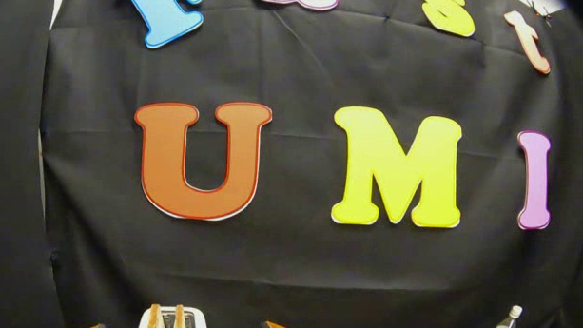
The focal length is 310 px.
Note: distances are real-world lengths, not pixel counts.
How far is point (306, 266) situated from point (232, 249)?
0.572 feet

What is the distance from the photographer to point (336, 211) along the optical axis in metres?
0.662

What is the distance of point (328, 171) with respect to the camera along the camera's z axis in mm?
666

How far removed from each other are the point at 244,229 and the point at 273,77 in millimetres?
389

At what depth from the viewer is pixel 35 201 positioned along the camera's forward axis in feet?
1.759

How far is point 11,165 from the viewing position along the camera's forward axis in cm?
47.7

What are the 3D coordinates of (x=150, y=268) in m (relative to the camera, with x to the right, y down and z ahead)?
(-0.313, 0.271, 0.598)

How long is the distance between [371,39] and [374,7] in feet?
0.399

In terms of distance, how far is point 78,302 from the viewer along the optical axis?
580mm

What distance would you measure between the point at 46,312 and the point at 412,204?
99.8 cm

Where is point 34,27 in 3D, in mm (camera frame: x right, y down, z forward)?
(-603, -459, 506)

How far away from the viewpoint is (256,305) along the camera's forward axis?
0.626 meters

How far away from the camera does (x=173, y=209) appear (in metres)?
0.620

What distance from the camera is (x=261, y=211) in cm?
64.5

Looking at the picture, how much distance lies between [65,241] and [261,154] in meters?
0.554

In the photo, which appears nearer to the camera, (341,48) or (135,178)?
(135,178)

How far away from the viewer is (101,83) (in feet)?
2.016

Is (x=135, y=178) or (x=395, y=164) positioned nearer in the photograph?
(x=135, y=178)

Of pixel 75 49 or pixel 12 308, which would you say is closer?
pixel 12 308

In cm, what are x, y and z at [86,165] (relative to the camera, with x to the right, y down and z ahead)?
(-47.1, -0.9, 59.1)

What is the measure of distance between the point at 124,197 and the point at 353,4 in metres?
0.793
